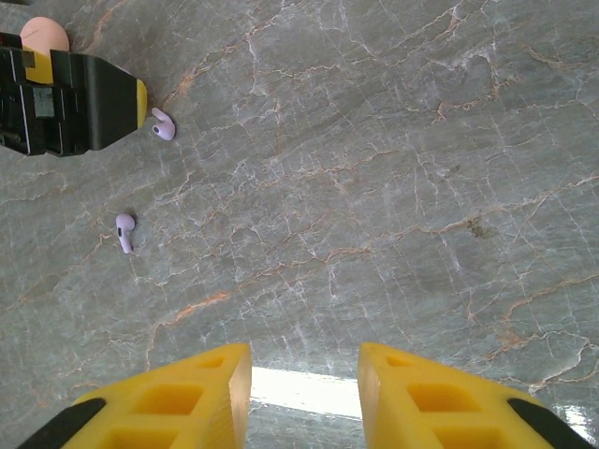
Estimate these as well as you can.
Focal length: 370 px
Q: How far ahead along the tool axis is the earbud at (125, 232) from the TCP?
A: 19.5 centimeters.
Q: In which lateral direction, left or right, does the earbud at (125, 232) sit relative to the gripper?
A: Confirmed: left.
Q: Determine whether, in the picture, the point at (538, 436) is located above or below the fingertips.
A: The point at (538, 436) appears below the fingertips in the picture.
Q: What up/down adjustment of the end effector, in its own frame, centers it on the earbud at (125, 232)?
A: It's 6.6 centimeters down in the gripper's frame.
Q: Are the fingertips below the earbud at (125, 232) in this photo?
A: Yes.
